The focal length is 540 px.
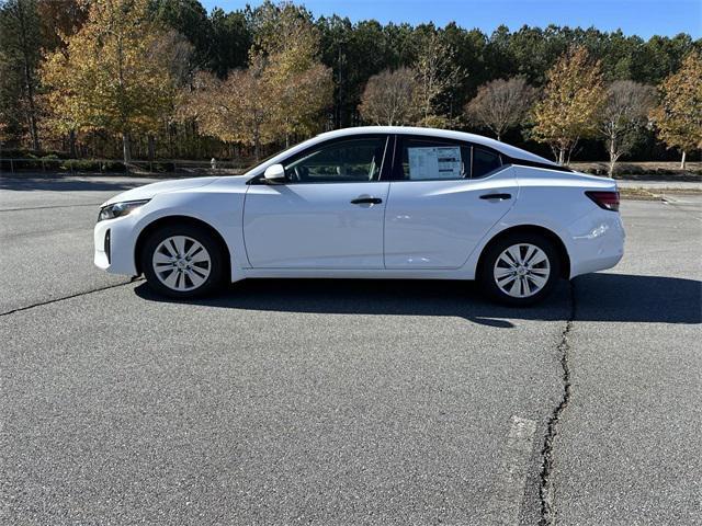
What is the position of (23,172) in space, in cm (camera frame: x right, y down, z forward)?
(-1599, -442, 2648)

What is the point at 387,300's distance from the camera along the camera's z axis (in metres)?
5.36

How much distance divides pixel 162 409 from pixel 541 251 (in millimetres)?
3576

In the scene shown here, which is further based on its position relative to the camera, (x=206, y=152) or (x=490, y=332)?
(x=206, y=152)

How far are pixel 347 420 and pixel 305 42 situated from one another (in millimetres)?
33793

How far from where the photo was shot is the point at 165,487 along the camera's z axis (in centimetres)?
245

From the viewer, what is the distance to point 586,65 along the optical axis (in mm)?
39344

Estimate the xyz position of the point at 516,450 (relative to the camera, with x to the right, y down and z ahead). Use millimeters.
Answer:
(844, 962, 2773)

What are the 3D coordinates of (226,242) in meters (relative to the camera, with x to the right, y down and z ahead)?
(-1.15, -0.19, 5.02)

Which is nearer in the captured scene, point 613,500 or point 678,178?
point 613,500

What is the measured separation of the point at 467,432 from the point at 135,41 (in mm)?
29737

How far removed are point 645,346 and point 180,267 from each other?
4.05 metres

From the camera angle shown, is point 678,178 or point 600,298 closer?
point 600,298

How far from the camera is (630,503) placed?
7.81 ft

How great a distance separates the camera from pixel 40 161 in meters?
27.4

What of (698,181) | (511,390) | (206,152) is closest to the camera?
(511,390)

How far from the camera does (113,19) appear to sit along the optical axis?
27.1 m

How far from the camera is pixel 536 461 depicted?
8.79ft

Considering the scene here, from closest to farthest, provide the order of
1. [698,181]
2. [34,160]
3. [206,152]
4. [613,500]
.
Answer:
[613,500] → [34,160] → [698,181] → [206,152]

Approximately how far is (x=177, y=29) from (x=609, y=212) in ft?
160

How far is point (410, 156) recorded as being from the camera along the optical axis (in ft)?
16.7

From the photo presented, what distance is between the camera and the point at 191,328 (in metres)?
4.44

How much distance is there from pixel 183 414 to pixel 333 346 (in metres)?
1.34
